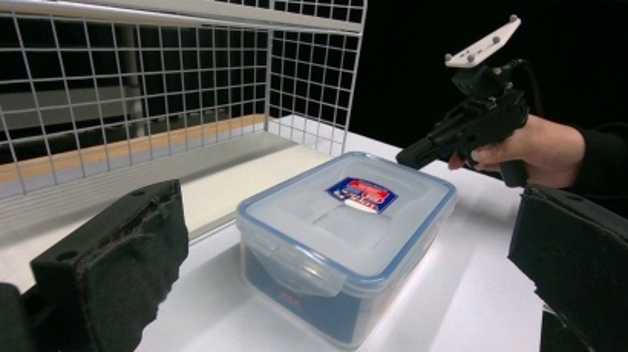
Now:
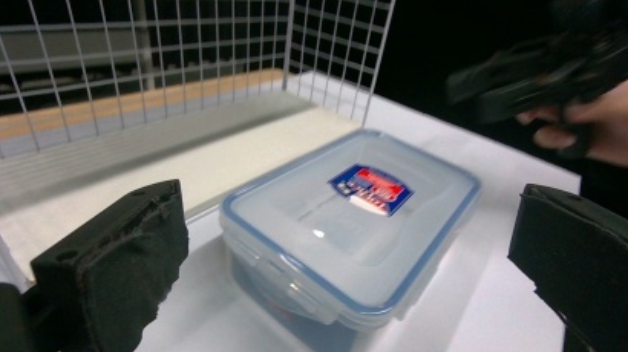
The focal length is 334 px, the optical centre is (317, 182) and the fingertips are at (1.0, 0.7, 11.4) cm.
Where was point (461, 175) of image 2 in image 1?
[437, 182]
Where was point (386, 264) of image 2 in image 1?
[380, 247]
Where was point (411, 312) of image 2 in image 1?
[401, 301]
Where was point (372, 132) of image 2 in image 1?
[360, 153]
